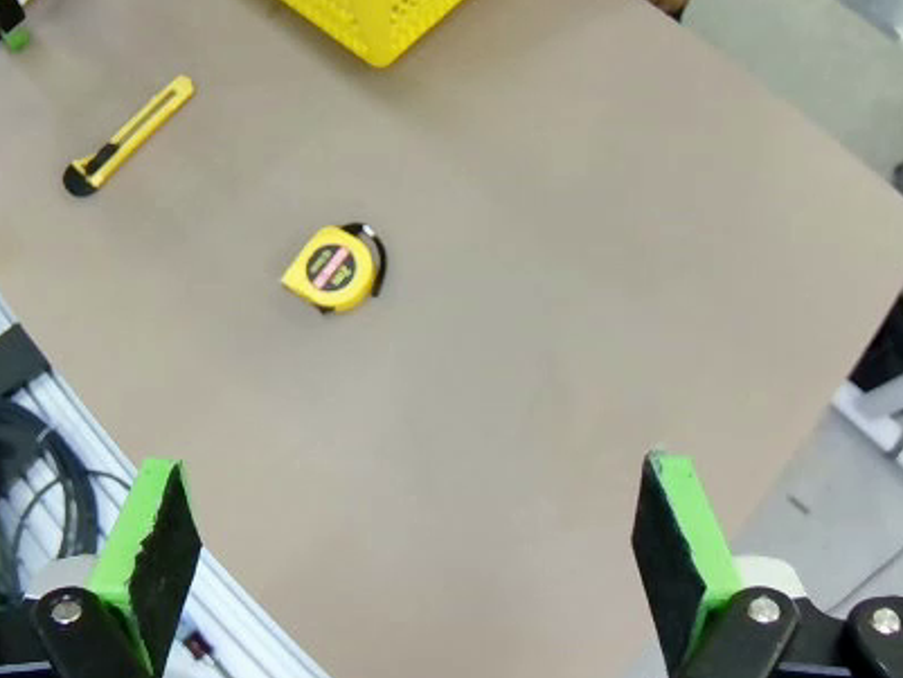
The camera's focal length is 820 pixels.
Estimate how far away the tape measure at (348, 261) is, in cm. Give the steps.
Physical size: about 7.4 cm
Opposite edges: (314, 304), (373, 230)
Size in the image = sqrt((373 - 314)^2 + (304 - 230)^2) = 95 px
Depth = focal length * physical size / size in the image = 820 * 7.4 / 95 = 63.9 cm
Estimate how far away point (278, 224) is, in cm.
65.3
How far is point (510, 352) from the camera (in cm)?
60.0
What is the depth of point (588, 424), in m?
0.574
